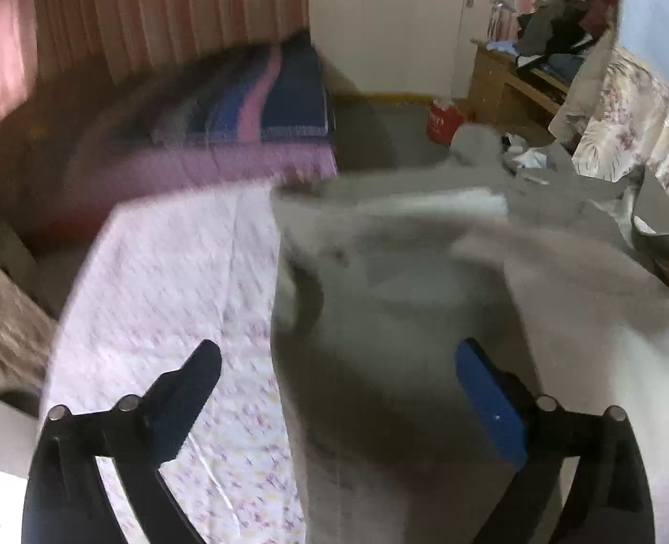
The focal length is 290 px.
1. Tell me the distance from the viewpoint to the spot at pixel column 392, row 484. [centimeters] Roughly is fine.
Roughly 13 cm.
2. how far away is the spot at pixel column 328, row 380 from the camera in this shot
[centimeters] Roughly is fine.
It's roughly 18 cm from the lens.
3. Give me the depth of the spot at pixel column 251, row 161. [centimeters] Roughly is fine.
101 cm.
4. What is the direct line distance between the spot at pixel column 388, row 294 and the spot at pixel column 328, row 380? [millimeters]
Best guess: 75 mm.
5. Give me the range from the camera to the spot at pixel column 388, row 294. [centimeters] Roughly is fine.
21 cm from the camera.
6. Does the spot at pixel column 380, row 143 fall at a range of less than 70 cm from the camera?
nope
